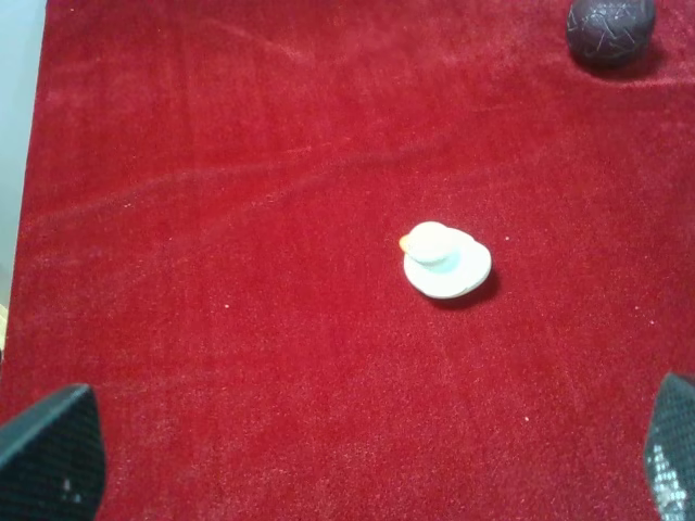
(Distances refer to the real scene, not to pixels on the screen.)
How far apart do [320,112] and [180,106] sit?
0.376 feet

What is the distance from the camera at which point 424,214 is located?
0.45m

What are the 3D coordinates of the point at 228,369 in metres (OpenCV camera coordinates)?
(-0.071, 0.068, 0.396)

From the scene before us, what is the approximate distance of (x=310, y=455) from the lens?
36.1 cm

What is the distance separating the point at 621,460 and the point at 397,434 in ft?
0.38

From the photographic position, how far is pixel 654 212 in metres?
0.43

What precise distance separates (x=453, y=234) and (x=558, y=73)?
6.86 inches

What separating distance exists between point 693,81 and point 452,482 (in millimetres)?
333

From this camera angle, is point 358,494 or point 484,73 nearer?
point 358,494

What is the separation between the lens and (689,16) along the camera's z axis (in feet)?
1.66

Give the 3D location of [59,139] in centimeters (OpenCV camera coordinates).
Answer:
(-22.5, -9.2, 52.3)

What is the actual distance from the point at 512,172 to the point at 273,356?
0.21 m

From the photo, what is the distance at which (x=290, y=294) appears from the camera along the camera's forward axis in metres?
0.42

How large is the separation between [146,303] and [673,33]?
43.0cm

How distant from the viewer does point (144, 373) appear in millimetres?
399

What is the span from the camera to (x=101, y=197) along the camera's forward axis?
485 mm

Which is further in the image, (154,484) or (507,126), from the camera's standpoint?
(507,126)

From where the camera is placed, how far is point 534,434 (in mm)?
359

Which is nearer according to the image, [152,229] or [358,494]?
[358,494]

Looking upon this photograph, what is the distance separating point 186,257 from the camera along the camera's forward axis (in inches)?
17.62

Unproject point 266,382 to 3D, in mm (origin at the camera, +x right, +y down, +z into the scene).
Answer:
(-47, 74, 389)
